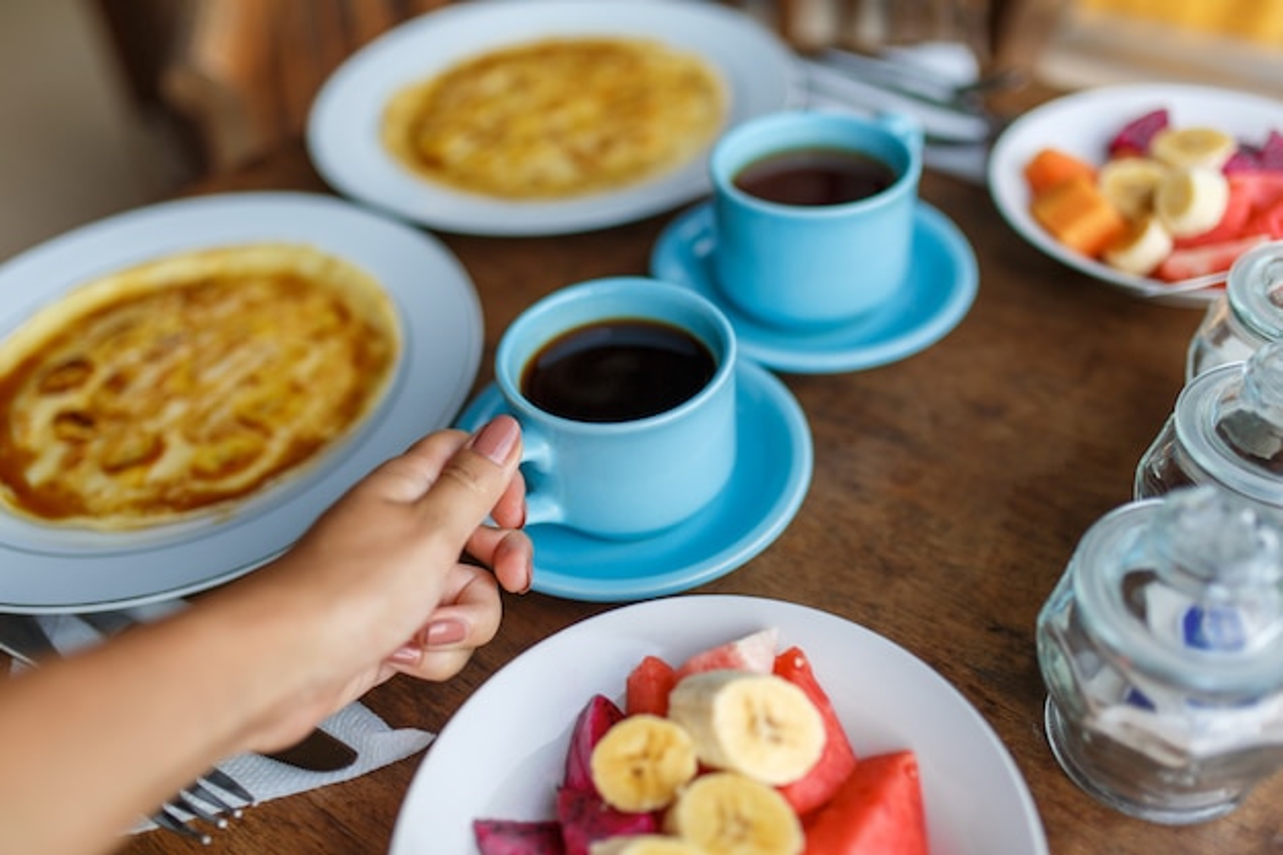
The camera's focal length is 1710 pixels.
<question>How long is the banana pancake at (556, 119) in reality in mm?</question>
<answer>179mm</answer>
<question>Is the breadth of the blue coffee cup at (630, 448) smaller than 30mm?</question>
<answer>No</answer>
